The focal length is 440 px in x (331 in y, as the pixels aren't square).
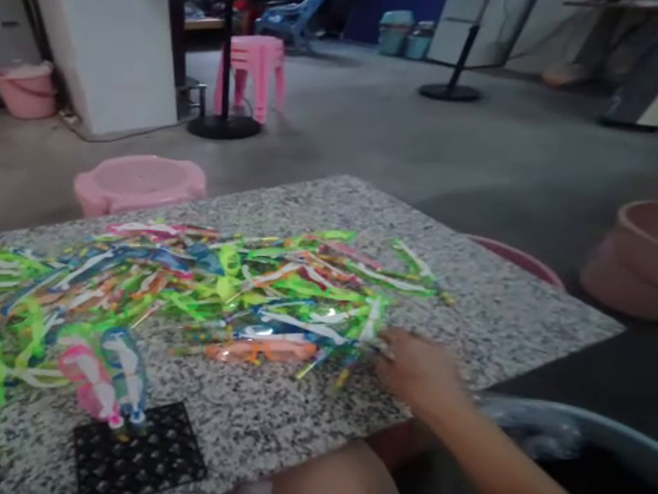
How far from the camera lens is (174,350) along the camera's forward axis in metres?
0.516

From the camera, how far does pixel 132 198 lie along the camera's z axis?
0.963 meters

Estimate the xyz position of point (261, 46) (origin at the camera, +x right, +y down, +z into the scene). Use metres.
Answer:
(-0.382, -1.502, 2.395)

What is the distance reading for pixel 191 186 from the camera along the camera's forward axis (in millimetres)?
1057

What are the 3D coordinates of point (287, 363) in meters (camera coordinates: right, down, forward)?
(-0.053, 0.183, 0.532)

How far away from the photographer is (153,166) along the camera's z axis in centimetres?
108.4

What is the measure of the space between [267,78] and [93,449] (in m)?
2.722

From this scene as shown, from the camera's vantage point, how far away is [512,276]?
77.4 centimetres

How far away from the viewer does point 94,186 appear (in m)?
0.971

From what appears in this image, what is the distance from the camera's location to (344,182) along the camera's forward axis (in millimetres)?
1014

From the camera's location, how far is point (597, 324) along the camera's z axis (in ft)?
2.317

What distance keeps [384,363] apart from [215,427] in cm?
20.0

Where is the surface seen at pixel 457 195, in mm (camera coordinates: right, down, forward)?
(540, -309, 2124)

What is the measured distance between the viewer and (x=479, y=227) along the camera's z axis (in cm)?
191.5
